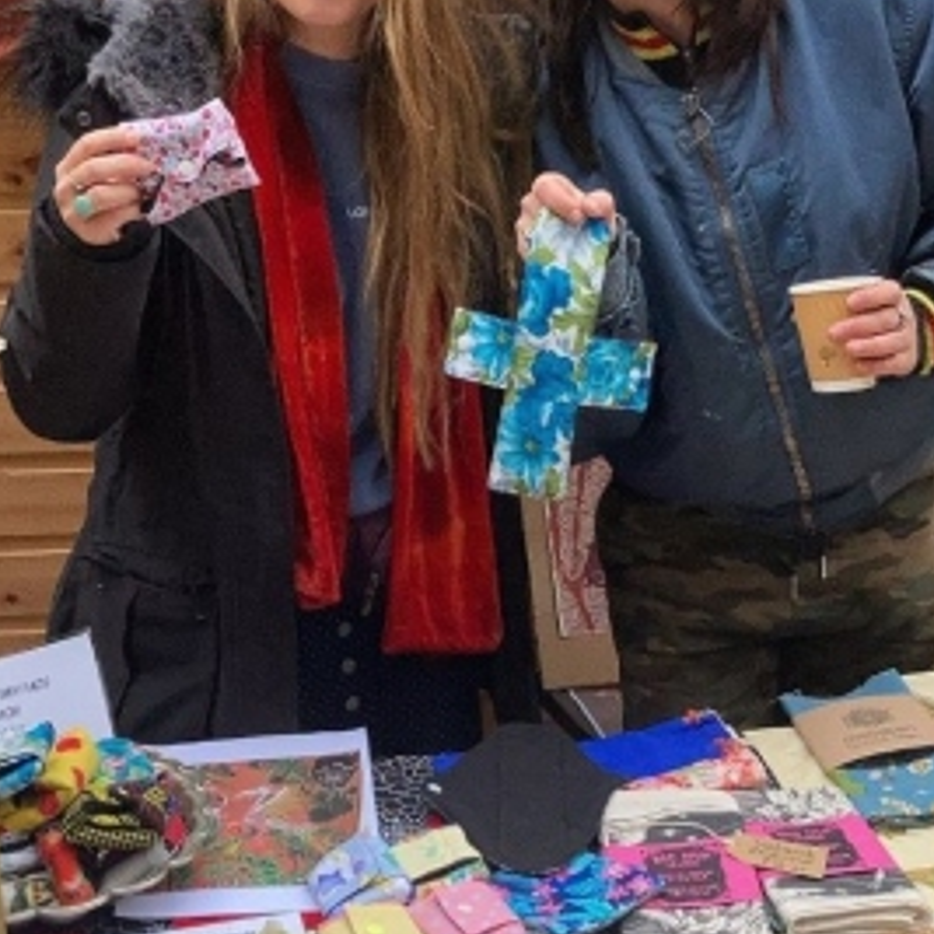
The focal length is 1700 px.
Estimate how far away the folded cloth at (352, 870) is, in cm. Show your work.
Opposite edges: (308, 889), (401, 867)
Actual span ≈ 7.5 cm
Span in the image = √((401 - 308)² + (889 - 867)²) = 96 px
Depth = focal length · actual span / span in the image = 1700 · 7.5 / 96 = 132.8 cm
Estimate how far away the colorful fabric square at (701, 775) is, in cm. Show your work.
Opposite edges: (628, 783), (772, 783)
Actual span ≈ 13.0 cm
Span in the image = 772 - 628 = 144 px
Depth = focal length · actual span / span in the image = 1700 · 13.0 / 144 = 153.5 cm
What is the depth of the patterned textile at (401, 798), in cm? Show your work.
Opposite edges: (397, 756), (396, 841)
Actual span ≈ 7.5 cm
Span in the image = √((397 - 396)² + (841 - 756)²) = 85 px
Depth = focal length · actual span / span in the image = 1700 · 7.5 / 85 = 150.0 cm
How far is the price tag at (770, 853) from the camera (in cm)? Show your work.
Opposite edges: (726, 846), (828, 865)
Actual span ≈ 8.3 cm
Span in the image = √((828 - 726)² + (865 - 846)²) = 104 px
Depth = focal length · actual span / span in the image = 1700 · 8.3 / 104 = 135.7 cm
